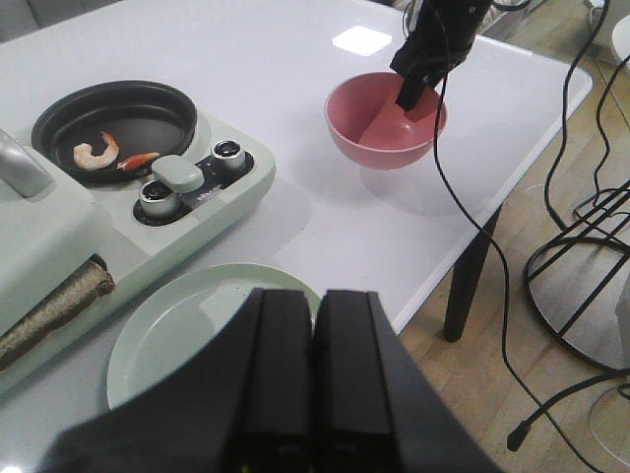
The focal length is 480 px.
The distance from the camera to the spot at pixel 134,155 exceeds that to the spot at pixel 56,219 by seventeen centimetres.
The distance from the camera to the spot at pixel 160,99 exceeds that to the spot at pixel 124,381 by nineteen centimetres.
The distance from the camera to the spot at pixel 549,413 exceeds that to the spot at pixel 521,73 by forty-one centimetres.
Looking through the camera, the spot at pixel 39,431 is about thirty-seven centimetres away.
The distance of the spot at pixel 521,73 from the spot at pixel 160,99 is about fifty-four centimetres.
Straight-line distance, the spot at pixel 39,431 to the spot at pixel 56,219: sixteen centimetres.
